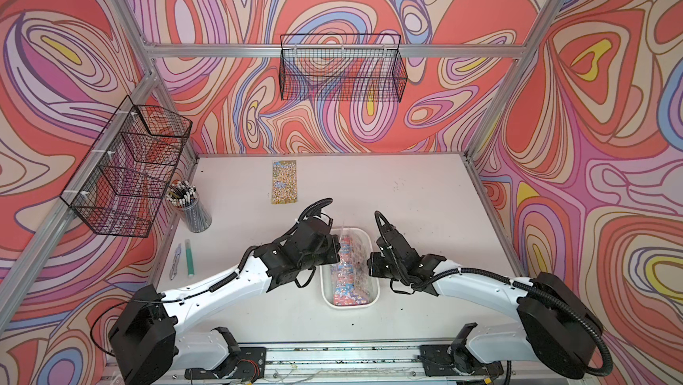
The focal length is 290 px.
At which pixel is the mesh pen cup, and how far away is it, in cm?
(198, 222), 96.0 cm
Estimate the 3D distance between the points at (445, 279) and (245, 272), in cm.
39.0
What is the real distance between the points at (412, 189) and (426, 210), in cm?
10.3
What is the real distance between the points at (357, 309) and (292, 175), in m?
0.557
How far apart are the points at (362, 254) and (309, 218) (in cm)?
35.2
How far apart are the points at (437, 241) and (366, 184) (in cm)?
32.6
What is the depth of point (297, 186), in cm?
112.6
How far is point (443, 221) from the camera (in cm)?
102.0
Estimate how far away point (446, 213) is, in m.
1.055
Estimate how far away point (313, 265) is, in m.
0.660
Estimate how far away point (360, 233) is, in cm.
93.3
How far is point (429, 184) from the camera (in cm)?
112.9
